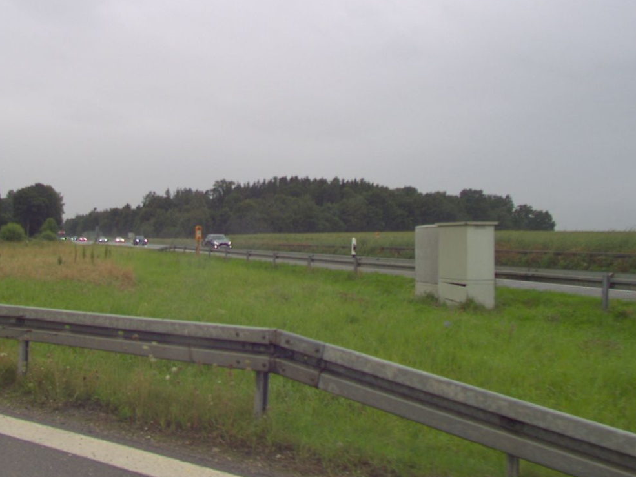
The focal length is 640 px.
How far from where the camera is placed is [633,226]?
30485 mm

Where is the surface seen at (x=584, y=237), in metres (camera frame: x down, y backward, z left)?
(-0.08, -32.63, -11.93)

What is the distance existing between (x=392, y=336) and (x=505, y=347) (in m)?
1.42

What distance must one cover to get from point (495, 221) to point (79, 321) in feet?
27.6

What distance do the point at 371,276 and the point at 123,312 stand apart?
12.9 meters

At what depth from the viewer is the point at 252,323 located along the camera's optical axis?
9358 mm

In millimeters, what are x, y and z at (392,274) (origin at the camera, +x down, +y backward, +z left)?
(1130, -21497, -2254)

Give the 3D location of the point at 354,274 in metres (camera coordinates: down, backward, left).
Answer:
(1.15, -21.97, -1.12)

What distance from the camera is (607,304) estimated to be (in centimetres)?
1298

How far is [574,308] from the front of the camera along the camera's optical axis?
13.2 metres

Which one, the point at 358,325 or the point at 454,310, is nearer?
the point at 358,325

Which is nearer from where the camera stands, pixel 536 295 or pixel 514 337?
pixel 514 337

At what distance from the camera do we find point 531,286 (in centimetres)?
1566

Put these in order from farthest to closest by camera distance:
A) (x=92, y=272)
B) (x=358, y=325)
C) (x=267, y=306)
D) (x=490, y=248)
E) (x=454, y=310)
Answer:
(x=92, y=272) > (x=490, y=248) > (x=267, y=306) > (x=454, y=310) > (x=358, y=325)

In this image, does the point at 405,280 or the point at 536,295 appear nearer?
the point at 536,295

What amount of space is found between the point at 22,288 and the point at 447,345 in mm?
10228

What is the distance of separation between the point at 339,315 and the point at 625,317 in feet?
16.6

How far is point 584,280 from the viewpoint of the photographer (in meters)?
13.6

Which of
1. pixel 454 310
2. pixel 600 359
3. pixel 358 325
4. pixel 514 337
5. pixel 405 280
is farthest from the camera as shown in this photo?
pixel 405 280

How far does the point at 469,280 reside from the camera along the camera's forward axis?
13378mm

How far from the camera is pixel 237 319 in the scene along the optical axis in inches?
373

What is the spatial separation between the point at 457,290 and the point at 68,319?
787 cm

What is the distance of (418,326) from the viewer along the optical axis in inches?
413
